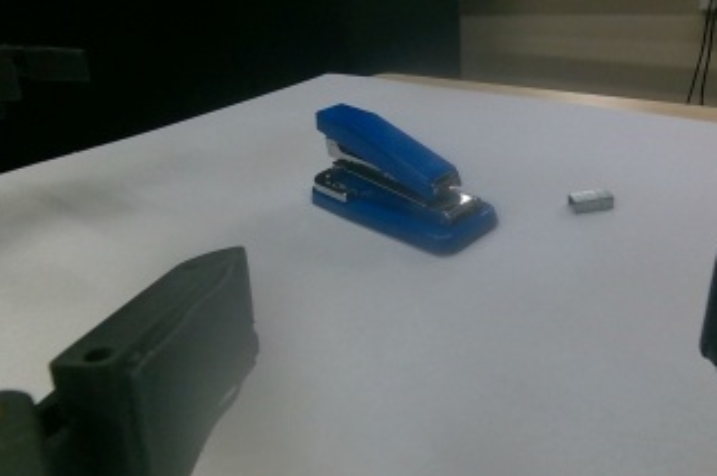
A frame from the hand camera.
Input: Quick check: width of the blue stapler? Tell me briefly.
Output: 5.5 cm
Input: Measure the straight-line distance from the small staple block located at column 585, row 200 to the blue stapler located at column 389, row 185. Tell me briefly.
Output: Best guess: 11.6 cm.
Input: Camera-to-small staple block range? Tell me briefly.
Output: 28.5 cm.
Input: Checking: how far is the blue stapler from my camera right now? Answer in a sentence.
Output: Its depth is about 29.8 cm.
